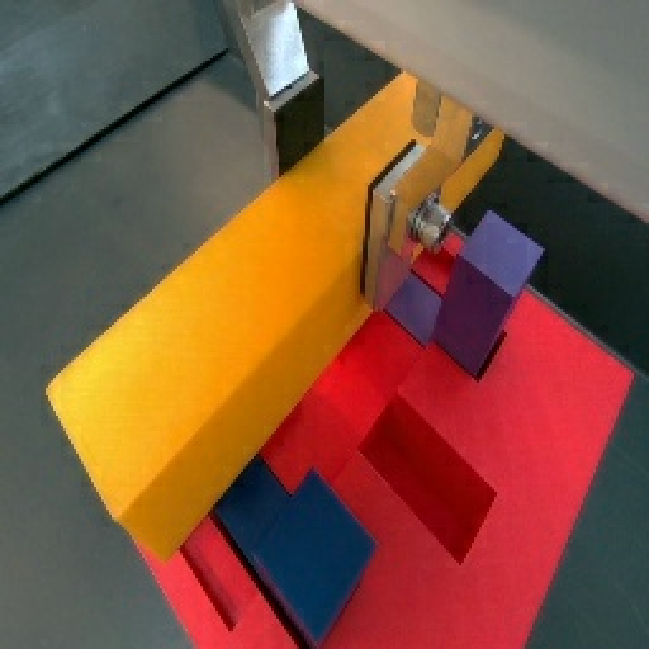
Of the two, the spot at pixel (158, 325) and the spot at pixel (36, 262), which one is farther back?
spot at pixel (36, 262)

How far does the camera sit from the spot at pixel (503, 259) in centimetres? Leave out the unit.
18.4

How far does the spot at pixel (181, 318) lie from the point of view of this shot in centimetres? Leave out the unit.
10.9

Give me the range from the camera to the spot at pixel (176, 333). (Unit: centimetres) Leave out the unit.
10.7

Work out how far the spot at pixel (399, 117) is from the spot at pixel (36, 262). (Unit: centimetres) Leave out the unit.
31.6

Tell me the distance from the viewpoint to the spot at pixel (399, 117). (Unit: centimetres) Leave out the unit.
15.1

